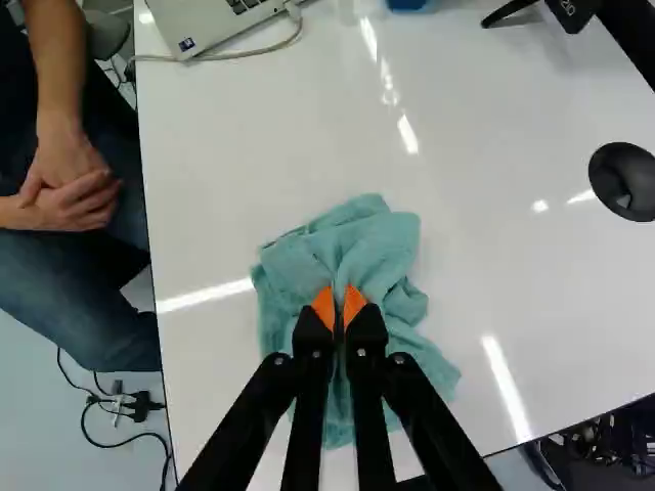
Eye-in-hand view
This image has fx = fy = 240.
- The surface at (369, 295) and the crumpled teal-green cloth towel near (354, 247): distance?
a. 1.6 inches
b. 0.2 inches
c. 0.4 inches
d. 0.8 inches
- a
- dist the surface at (338, 83) to the surface at (372, 139)?
a. 6.9 inches
b. 3.5 inches
- b
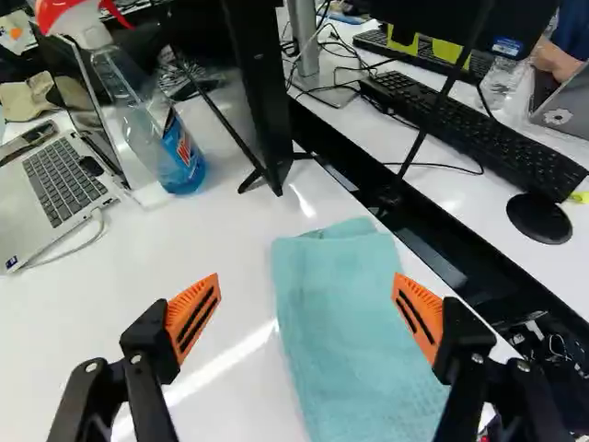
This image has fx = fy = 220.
- The worktop near (216, 248) and the green towel near (340, 313): distance?
a. 4.3 inches
b. 2.3 inches
c. 8.1 inches
d. 15.2 inches
- c
- dist the surface at (548, 296) to the surface at (251, 277)?
a. 15.3 inches
b. 5.9 inches
c. 9.5 inches
d. 24.5 inches
- a
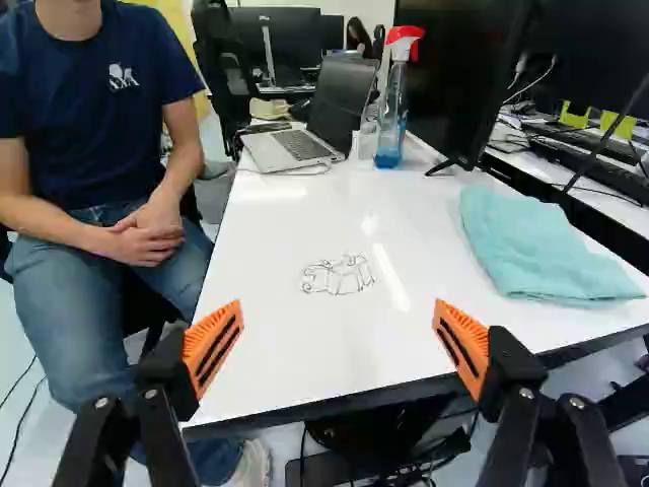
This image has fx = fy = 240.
- The monitor near (461, 80) and the surface at (320, 87): distance?
a. 3.5 inches
b. 17.0 inches
c. 37.4 inches
d. 7.8 inches
- b
- dist the light blue-green towel near (544, 247) to the table near (293, 365)?
a. 9.1 inches
b. 5.6 inches
c. 14.8 inches
- c
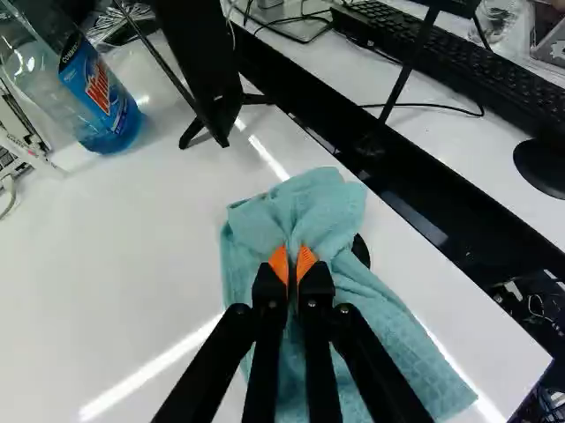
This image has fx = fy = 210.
- The surface at (327, 77) and the green towel near (381, 326): distance?
a. 9.3 inches
b. 14.1 inches
c. 6.1 inches
- b
- dist the surface at (448, 160) to the surface at (171, 411)?
a. 13.0 inches
b. 25.8 inches
- a
